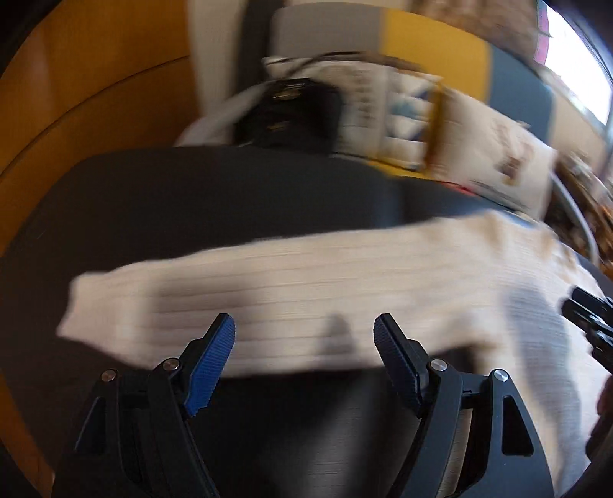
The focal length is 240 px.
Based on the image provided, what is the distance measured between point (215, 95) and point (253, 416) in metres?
1.305

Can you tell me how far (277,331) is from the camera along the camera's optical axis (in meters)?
0.136

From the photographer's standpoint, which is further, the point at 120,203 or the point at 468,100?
the point at 468,100

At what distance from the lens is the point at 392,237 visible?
175 mm

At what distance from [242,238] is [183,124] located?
1.129 metres

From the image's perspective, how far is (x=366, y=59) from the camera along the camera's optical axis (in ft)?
1.560

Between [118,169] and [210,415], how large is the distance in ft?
1.290

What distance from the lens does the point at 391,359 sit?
0.286 feet

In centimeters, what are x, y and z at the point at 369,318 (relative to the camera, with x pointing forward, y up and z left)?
(13.9, -4.0, -4.2)

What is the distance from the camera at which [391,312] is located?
14.0 cm

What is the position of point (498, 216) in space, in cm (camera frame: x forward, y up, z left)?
(19.7, 4.4, -22.4)

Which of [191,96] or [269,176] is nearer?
[269,176]

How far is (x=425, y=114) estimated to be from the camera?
0.511 m

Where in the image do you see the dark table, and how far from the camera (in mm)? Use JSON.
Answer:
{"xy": [215, 199], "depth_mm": 228}

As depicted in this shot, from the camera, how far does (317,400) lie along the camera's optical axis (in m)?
0.116

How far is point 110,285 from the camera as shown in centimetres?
15.0

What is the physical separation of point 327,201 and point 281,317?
134mm
